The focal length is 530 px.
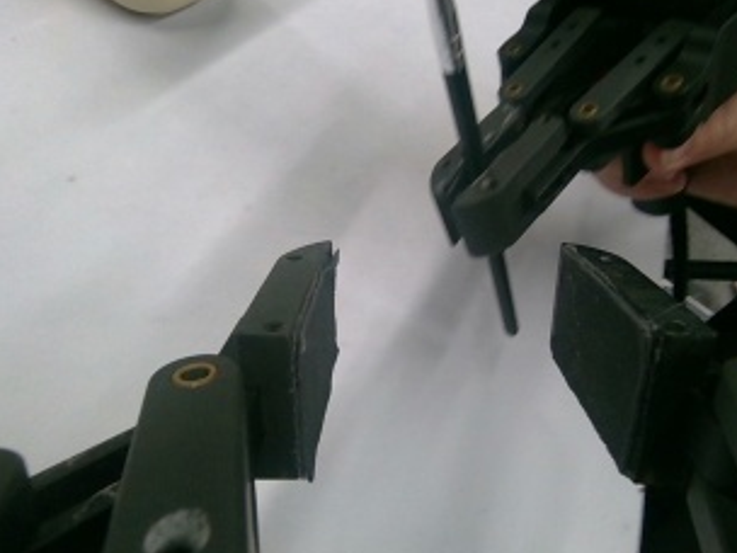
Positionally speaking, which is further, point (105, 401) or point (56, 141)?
point (56, 141)

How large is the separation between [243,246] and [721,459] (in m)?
0.177

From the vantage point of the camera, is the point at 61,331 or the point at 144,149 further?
the point at 144,149

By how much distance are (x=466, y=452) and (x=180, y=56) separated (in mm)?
218

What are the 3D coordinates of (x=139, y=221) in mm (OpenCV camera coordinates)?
(-85, -20, 199)

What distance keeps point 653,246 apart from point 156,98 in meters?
0.285

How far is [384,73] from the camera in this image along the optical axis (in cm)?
30.2

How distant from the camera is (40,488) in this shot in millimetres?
64

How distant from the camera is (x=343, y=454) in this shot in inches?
7.16

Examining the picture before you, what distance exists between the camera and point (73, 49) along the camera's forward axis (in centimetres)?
22.9

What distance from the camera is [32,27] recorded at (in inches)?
8.94

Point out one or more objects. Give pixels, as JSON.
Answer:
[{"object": "cup", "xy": [153, 1]}]

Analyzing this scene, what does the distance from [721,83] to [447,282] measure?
12.7 cm

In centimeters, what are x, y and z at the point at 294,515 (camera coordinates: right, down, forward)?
(-2.3, 7.6, 16.7)

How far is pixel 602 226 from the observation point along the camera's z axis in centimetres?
30.4

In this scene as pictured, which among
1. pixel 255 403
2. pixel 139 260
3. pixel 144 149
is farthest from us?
pixel 144 149

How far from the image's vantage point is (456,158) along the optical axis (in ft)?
0.525

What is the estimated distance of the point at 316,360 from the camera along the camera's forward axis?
89mm
